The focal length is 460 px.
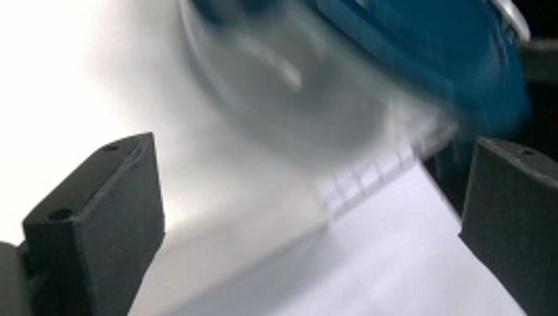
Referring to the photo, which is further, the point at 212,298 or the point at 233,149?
the point at 233,149

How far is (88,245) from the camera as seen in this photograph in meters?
0.076

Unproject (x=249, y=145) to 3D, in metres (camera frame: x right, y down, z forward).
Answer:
(-0.029, -0.012, 0.453)

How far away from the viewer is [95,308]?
7.9 centimetres

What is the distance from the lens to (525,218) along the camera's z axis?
0.267 feet

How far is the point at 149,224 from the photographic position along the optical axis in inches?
4.13

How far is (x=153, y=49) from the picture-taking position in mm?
453

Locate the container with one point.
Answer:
[343, 28]

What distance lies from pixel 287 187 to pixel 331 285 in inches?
4.08

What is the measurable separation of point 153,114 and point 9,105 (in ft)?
0.369

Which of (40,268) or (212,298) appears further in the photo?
(212,298)

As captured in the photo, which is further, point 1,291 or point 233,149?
point 233,149

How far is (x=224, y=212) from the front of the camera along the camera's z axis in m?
0.392

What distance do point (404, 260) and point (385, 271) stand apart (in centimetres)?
4.0

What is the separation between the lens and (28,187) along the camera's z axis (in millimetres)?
313

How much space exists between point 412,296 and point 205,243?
25.1 centimetres

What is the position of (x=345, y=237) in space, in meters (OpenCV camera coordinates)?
(0.071, 0.084, 0.476)

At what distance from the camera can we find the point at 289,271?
41.1 centimetres
